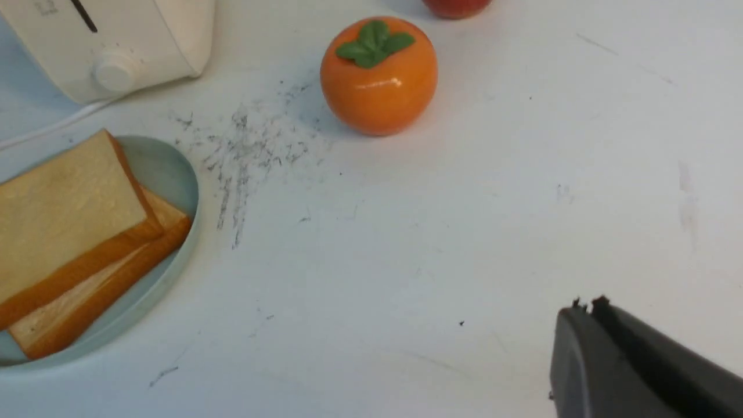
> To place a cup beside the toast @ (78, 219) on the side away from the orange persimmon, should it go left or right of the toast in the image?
left
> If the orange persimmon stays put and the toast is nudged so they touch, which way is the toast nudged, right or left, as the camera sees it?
right
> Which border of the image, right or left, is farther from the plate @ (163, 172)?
right
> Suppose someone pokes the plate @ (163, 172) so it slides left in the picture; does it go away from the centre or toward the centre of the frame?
away from the centre
